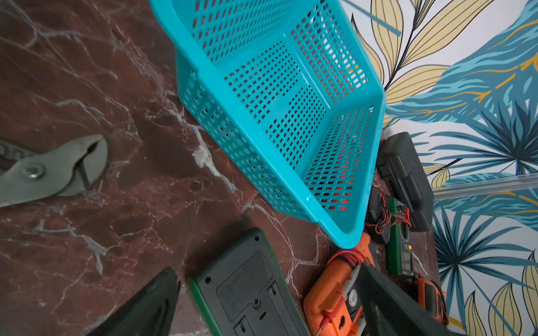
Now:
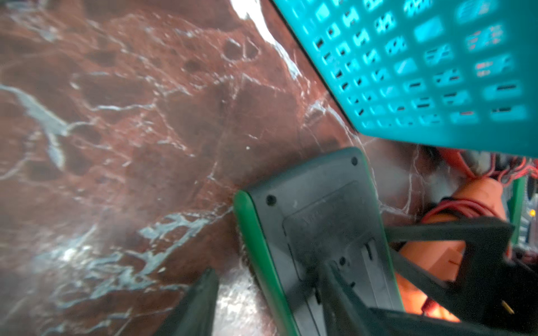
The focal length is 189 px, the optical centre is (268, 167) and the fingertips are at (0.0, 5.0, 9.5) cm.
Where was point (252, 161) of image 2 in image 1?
[207, 248]
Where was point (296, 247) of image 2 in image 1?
[226, 302]
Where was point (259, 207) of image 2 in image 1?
[201, 287]
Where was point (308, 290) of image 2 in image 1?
[236, 326]
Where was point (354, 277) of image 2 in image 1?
[265, 308]
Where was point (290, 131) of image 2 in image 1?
[231, 224]
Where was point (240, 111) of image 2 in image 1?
[200, 220]
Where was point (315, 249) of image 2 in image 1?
[237, 299]
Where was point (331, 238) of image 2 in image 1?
[247, 289]
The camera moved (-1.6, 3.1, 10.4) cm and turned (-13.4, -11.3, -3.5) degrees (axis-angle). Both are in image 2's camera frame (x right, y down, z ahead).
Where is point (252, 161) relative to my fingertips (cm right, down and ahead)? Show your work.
Match in image 1: (207, 248)
Lens distortion: small, but non-square pixels can throw off triangulation
Depth: about 11.6 cm
Right of the camera = (x - centre x) * depth / focal length = (252 - 268) * 11.6 / 189 = -1.0 cm
Down from the camera = (y - centre y) * depth / focal length = (161 - 167) * 11.6 / 189 = -0.4 cm
From the fingertips = (right, down, depth) - fingertips = (-1.0, -0.4, 11.6) - (0.0, 5.0, 9.5) = (-1.0, -5.4, 2.1) cm
If I closed now, would that point be between the fingertips? no
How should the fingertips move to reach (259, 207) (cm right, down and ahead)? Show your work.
Match in image 1: (201, 287)
Lens distortion: small, but non-square pixels can throw off triangulation
Depth: about 9.1 cm
Right of the camera = (x - centre x) * depth / focal length = (259 - 268) * 9.1 / 189 = -0.4 cm
Down from the camera = (y - centre y) * depth / focal length = (207 - 167) * 9.1 / 189 = 1.9 cm
From the fingertips = (right, down, depth) - fingertips = (-0.4, 1.9, 9.1) - (0.0, 5.0, 9.5) = (-0.4, -3.1, -0.4) cm
If I closed now, would that point be between the fingertips? no
